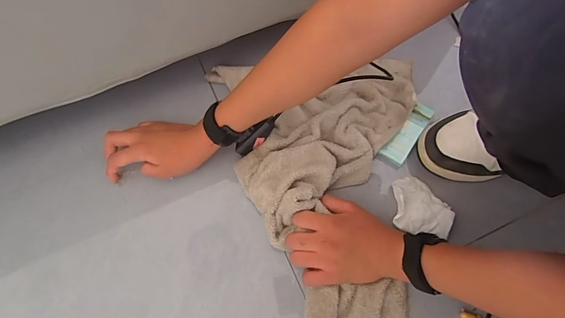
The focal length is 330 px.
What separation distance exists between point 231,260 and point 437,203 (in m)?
0.298

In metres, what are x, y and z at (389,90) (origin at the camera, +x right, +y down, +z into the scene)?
(0.177, -0.113, 0.549)

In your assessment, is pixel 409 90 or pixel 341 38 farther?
pixel 409 90

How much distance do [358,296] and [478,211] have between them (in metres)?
0.215

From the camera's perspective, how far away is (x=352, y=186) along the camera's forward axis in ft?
1.626

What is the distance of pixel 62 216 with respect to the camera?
0.485m

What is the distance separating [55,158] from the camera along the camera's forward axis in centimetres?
52.0

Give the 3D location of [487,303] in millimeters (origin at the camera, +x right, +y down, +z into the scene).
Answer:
(187, 131, 303)

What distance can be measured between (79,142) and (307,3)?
0.413m

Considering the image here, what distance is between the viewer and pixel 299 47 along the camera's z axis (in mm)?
339

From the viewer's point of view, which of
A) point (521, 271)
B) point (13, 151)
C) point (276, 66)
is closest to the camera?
point (521, 271)

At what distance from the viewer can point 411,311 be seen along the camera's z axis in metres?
0.430

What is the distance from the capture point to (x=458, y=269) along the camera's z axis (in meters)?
0.324

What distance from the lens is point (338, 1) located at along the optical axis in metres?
0.302

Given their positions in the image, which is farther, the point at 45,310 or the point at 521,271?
the point at 45,310

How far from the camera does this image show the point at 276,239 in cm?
44.2

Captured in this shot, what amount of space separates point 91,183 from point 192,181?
156 millimetres

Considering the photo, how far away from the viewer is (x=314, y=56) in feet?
1.104

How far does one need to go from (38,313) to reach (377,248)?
0.443 meters

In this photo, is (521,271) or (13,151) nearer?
(521,271)

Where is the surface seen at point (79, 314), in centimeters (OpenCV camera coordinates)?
(-26.3, 20.1, 43.0)

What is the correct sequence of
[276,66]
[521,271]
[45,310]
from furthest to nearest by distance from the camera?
[45,310] > [276,66] > [521,271]

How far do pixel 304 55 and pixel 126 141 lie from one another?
291mm
